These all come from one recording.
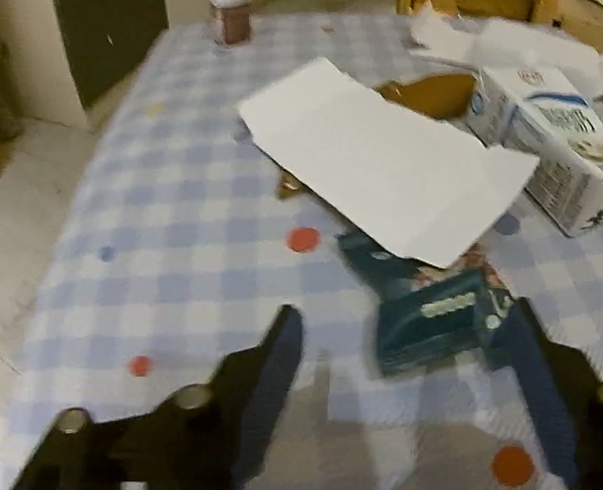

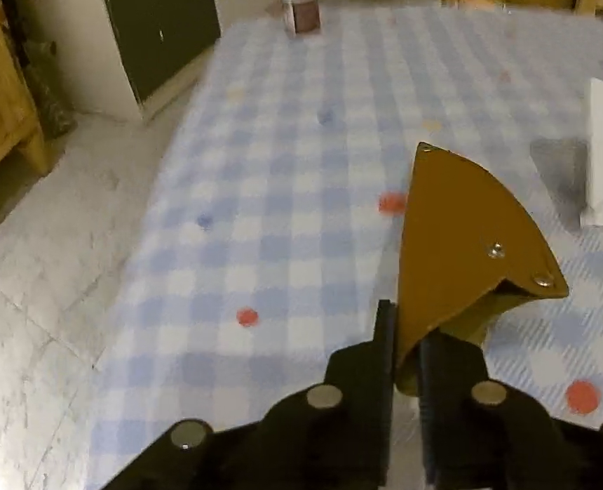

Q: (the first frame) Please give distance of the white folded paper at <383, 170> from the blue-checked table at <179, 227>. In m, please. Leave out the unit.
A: 0.105
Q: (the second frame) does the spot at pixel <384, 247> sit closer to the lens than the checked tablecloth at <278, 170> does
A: Yes.
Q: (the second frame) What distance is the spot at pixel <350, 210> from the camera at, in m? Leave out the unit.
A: 0.220
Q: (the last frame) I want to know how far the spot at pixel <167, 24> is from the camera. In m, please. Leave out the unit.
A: 1.027
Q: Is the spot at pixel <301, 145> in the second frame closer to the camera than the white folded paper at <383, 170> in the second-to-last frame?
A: No.
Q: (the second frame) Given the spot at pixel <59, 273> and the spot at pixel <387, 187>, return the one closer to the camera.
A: spot at pixel <387, 187>
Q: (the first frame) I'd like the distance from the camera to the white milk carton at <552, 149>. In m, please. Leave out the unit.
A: 0.179
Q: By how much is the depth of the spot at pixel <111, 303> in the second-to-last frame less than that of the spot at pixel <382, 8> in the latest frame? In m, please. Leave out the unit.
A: 0.213
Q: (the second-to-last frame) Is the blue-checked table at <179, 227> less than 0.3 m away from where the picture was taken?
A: Yes.
